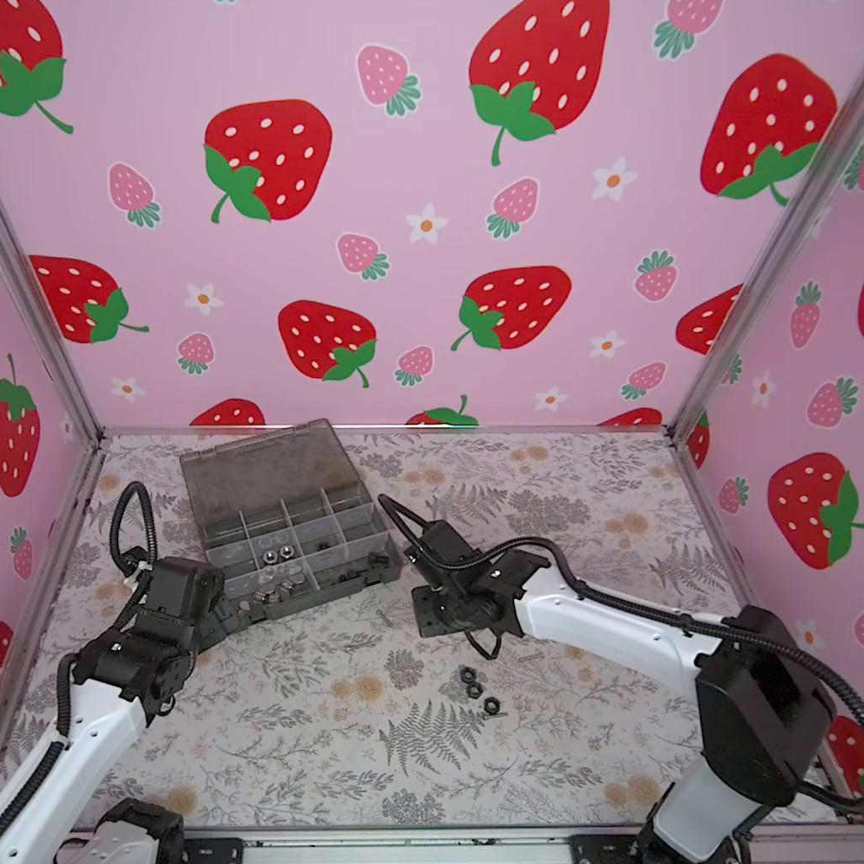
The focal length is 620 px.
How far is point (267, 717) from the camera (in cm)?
88.0
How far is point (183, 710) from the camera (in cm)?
88.7
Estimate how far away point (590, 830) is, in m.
0.78
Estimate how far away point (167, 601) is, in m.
0.61
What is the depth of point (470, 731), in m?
0.87
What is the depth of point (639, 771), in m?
0.83
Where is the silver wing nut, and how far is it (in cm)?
(268, 597), 98.2 cm
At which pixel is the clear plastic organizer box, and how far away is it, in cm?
(292, 522), 102.2 cm
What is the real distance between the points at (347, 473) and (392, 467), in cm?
9.7
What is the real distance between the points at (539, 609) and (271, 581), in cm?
51.8
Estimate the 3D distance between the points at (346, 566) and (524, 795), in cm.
42.5
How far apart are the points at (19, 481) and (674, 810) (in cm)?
102.2
